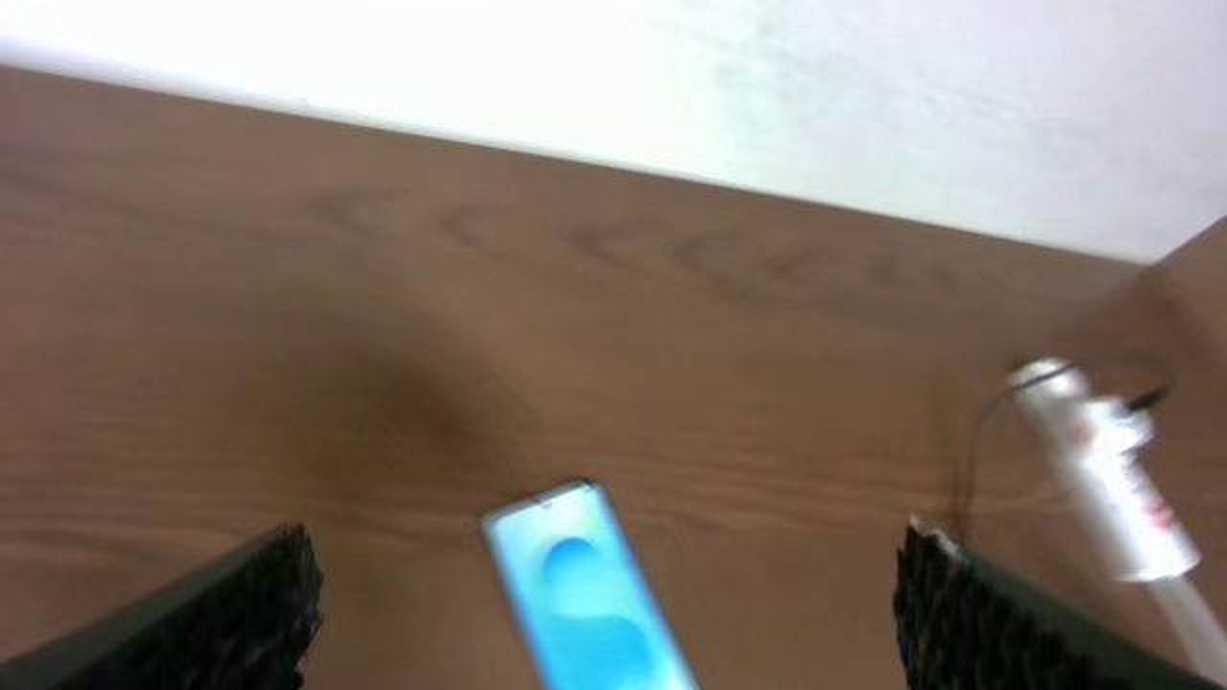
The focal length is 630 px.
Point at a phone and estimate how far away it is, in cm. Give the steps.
Pixel: (595, 629)
Endpoints: (522, 632), (641, 578)
Apparent size = √((641 − 522)² + (632 − 578)²) = 131 px
Physical size ≈ 7.4 cm
Depth = focal length × physical size ÷ apparent size = 630 × 7.4 ÷ 131 = 35.6 cm
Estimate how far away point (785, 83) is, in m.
0.548
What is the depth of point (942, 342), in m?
0.620
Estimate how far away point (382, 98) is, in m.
0.496
